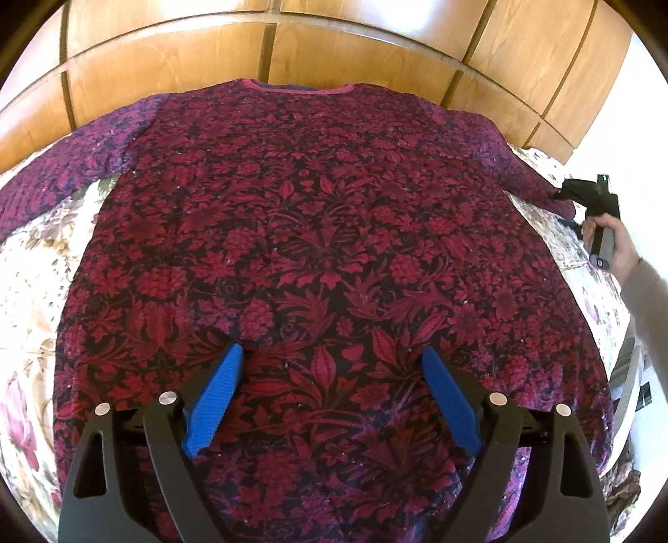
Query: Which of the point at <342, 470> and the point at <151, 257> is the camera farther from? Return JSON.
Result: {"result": "point at <151, 257>"}
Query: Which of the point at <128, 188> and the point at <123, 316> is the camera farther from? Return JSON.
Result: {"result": "point at <128, 188>"}
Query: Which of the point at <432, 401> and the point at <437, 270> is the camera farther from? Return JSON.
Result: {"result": "point at <437, 270>"}
